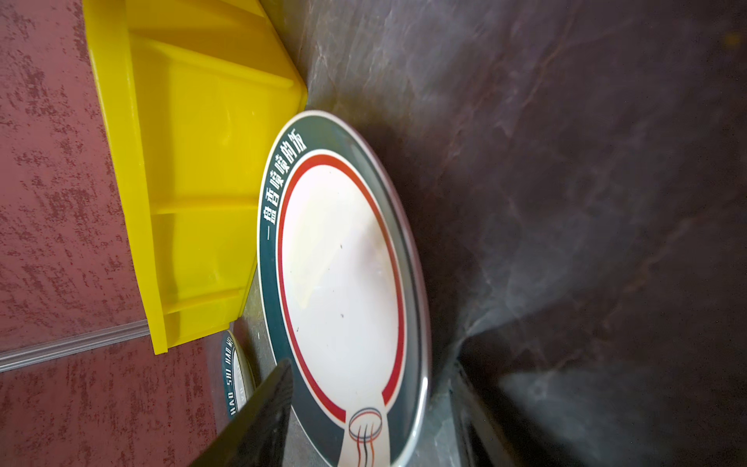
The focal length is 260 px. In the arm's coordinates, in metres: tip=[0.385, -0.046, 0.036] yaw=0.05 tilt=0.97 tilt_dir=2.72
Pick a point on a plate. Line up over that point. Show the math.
Plate: pixel (338, 268)
Where the gripper would land: (402, 362)
Gap right in the image ≈ -0.055 m
Gap up in the image ≈ 0.026 m
Image right, in the arm's axes = (cos(yaw), sin(yaw)) = (cos(0.05), sin(0.05)) = (0.999, 0.050)
Image up, in the arm's axes = (-sin(yaw), cos(yaw)) = (-0.050, 0.999)
Move = gap right · image right + gap up · image up = -0.055 · (0.999, 0.050) + 0.026 · (-0.050, 0.999) = (-0.056, 0.023) m
Target = tip + move = (0.385, -0.046) + (-0.056, 0.023) = (0.329, -0.023) m
Length of the move = √((-0.056)² + 0.023²) = 0.061 m
Lined up before the move (within 0.02 m)? 0.061 ≥ 0.02, so no
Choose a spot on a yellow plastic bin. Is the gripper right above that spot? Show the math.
Yellow plastic bin: pixel (200, 86)
Where the gripper would land: (402, 362)
Gap right in the image ≈ -0.089 m
Gap up in the image ≈ 0.114 m
Image right, in the arm's axes = (cos(yaw), sin(yaw)) = (cos(0.05), sin(0.05)) = (0.999, 0.050)
Image up, in the arm's axes = (-sin(yaw), cos(yaw)) = (-0.050, 0.999)
Move = gap right · image right + gap up · image up = -0.089 · (0.999, 0.050) + 0.114 · (-0.050, 0.999) = (-0.095, 0.109) m
Target = tip + move = (0.385, -0.046) + (-0.095, 0.109) = (0.290, 0.063) m
Length of the move = √((-0.095)² + 0.109²) = 0.145 m
Lined up (within 0.02 m)? 0.145 ≥ 0.02, so no
